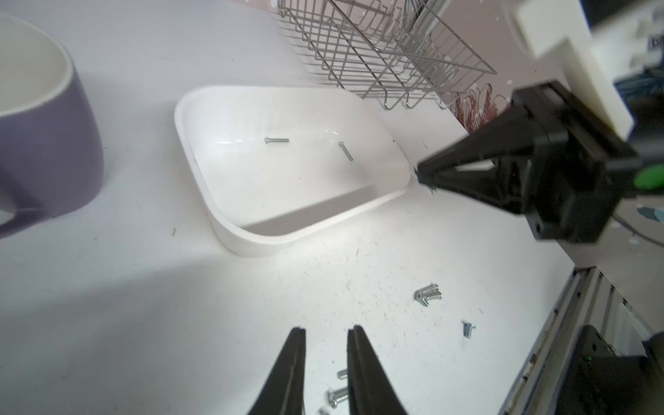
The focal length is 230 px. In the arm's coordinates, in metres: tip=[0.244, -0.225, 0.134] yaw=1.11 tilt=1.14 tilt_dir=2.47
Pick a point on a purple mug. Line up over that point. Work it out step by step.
Purple mug: at (52, 156)
Where the gripper would land: (264, 358)
Error right in the image ≈ -0.150 m
Error up in the image ≈ 0.085 m
Image right, in the arm's axes = (cos(yaw), sin(yaw)) = (cos(1.11), sin(1.11)) = (0.445, 0.896)
Image up, in the arm's axes = (-sin(yaw), cos(yaw)) = (-0.896, 0.445)
Move = error right × image right + error up × image up = -0.150 × (0.445, 0.896) + 0.085 × (-0.896, 0.445) = (-0.143, -0.097) m
Target = tip + move = (0.244, -0.225) + (-0.143, -0.097) = (0.101, -0.322) m
Distance to move = √((-0.143)² + (-0.097)²) = 0.173 m
Lined up before moving (within 0.02 m)? 0.173 ≥ 0.02, so no
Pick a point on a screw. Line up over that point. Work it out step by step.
Screw: at (337, 395)
Where the gripper would land: (264, 358)
Error right in the image ≈ 0.065 m
Error up in the image ≈ -0.023 m
Image right, in the arm's axes = (cos(yaw), sin(yaw)) = (cos(1.11), sin(1.11)) = (0.445, 0.896)
Image up, in the arm's axes = (-sin(yaw), cos(yaw)) = (-0.896, 0.445)
Move = error right × image right + error up × image up = 0.065 × (0.445, 0.896) + (-0.023) × (-0.896, 0.445) = (0.050, 0.048) m
Target = tip + move = (0.244, -0.225) + (0.050, 0.048) = (0.294, -0.177) m
Distance to move = √(0.050² + 0.048²) = 0.069 m
Lined up before moving (within 0.02 m)? 0.069 ≥ 0.02, so no
